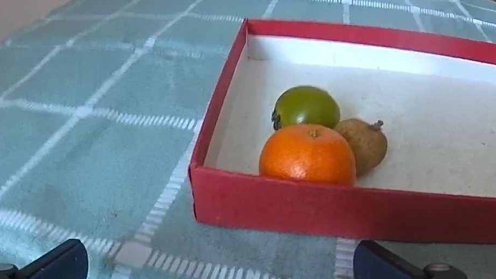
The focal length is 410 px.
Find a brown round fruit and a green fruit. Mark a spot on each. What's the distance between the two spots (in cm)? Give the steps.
Brown round fruit: at (368, 145), depth ≈ 19.2 cm
Green fruit: at (306, 103), depth ≈ 20.9 cm
Difference across the image ≈ 3.6 cm
Depth difference = 20.9 − 19.2 = 1.7 cm
Distance = √(difference across the image² + depth difference²) = √(3.6² + 1.7²) = 4.0 cm
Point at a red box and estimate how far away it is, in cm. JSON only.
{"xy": [462, 71], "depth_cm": 29.2}
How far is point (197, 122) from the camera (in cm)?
25.8
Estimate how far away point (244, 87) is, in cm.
28.4
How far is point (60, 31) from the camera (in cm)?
41.7
